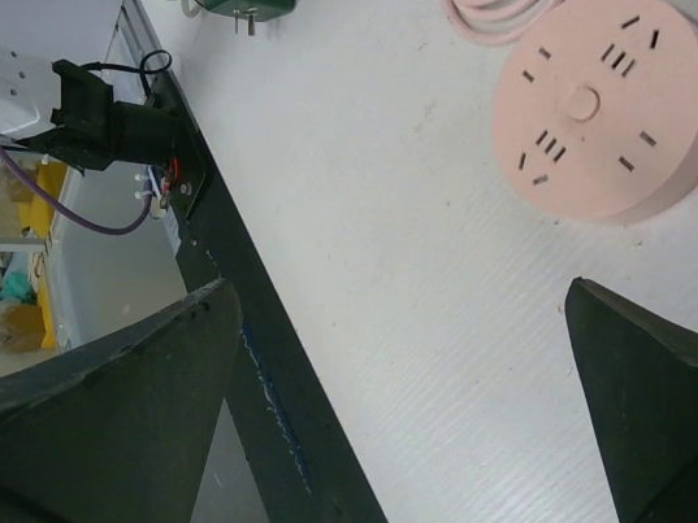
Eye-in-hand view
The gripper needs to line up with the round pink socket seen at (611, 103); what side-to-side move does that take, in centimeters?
right 8.6 cm
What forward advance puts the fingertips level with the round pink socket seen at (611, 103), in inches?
4.2 in
